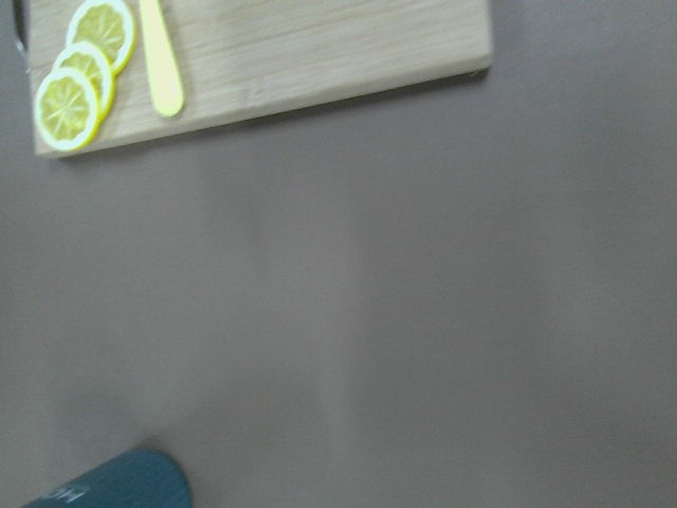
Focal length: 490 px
- Work out how far the point at (504, 131) is from the camera's viewpoint. [millimeters]
= 286
- camera to the point at (581, 30) distance pls
[millimeters]
= 272
- Depth-wise, the point at (255, 279) or the point at (585, 385): which comes first?
= point at (585, 385)
- The point at (200, 87) and the point at (163, 483): distance in millimeters?
= 272
